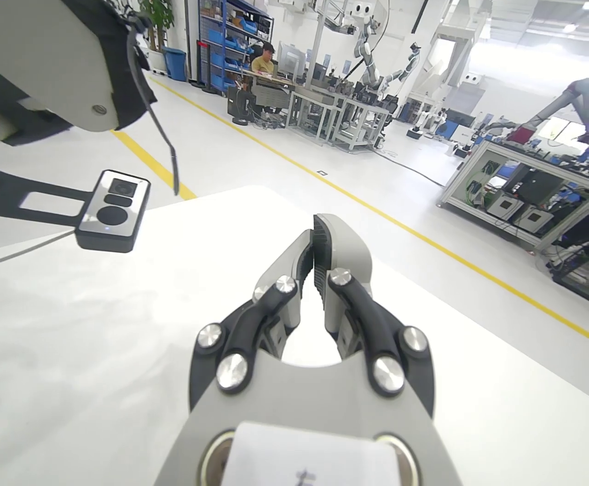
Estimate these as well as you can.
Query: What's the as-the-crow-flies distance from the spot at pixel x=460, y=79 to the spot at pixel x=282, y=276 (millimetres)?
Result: 7523 mm
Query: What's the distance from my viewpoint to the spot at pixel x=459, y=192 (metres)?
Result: 2.717 m
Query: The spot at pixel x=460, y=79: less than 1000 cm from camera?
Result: Yes
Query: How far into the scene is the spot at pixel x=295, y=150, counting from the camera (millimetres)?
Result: 3046 mm
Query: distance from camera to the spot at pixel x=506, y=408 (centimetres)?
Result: 31.7 cm
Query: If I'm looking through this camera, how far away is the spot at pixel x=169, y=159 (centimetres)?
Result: 190.6 cm
